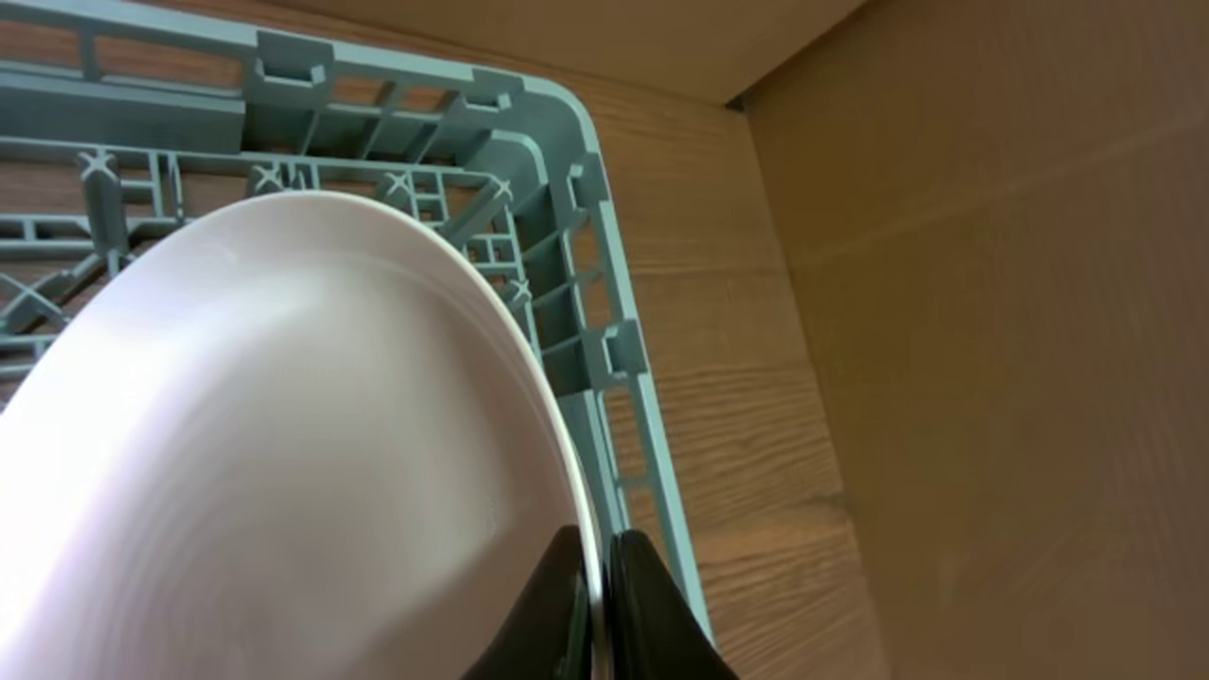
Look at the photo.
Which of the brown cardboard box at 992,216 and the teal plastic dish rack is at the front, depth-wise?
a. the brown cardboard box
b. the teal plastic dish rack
b
